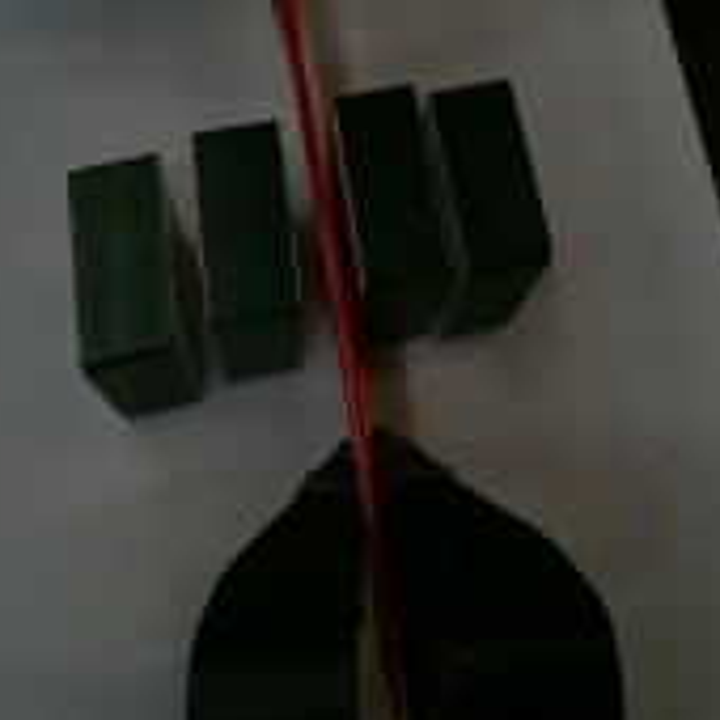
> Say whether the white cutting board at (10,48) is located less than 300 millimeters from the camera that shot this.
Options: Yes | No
Yes
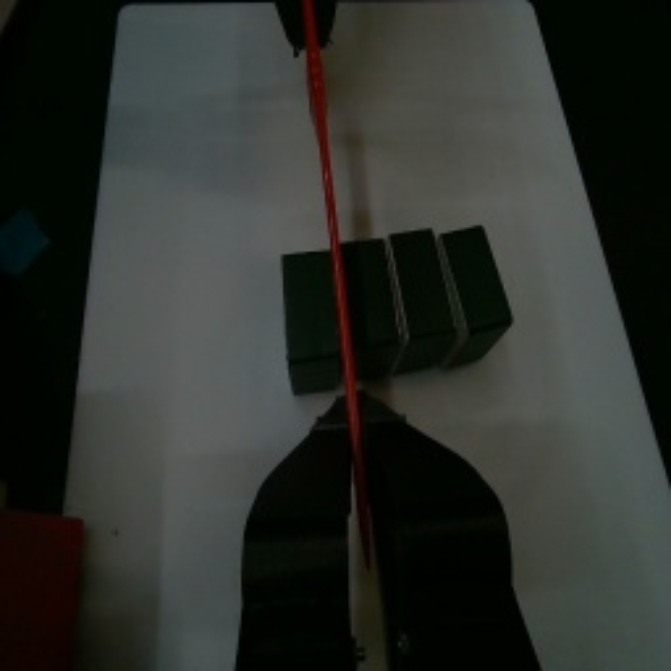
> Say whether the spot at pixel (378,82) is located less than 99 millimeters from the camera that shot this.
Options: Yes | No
No
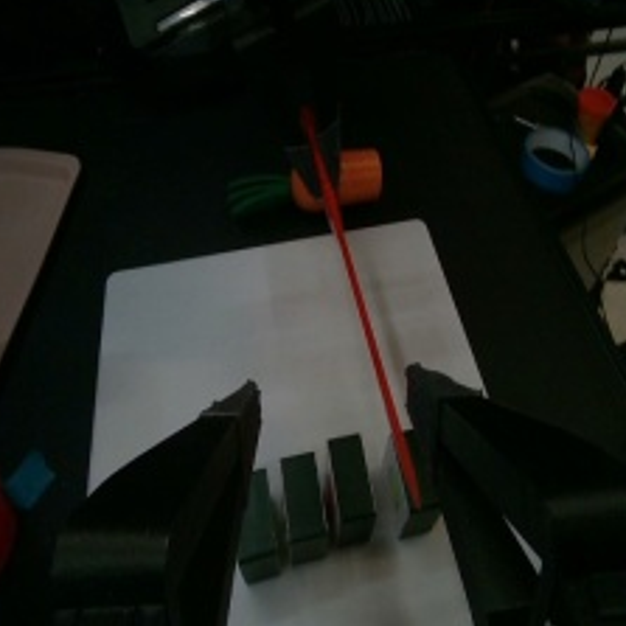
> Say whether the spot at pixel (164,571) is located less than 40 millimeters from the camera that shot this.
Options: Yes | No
No
